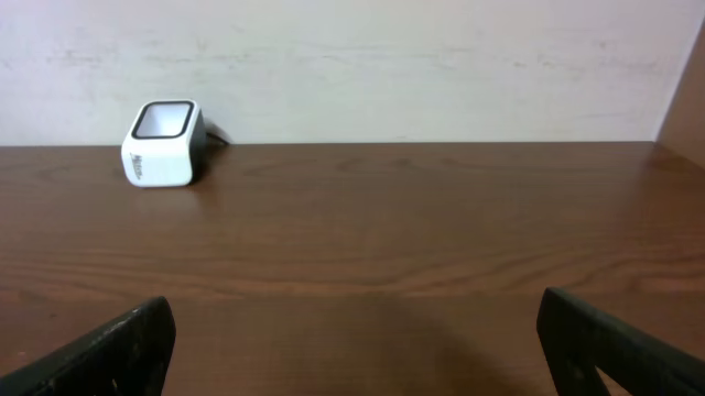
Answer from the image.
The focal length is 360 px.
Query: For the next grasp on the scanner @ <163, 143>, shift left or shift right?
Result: My answer: left.
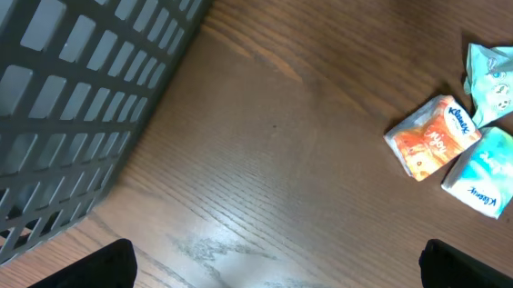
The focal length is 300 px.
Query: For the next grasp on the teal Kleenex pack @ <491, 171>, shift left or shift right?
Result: My answer: right.
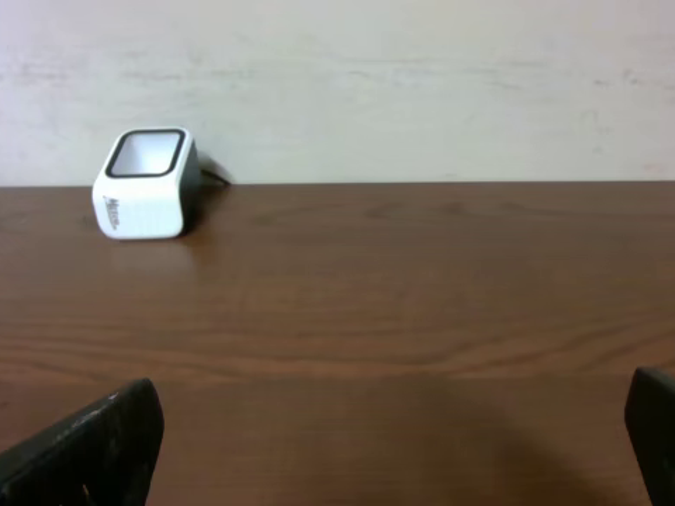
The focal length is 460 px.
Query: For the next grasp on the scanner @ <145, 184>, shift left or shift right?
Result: My answer: left.
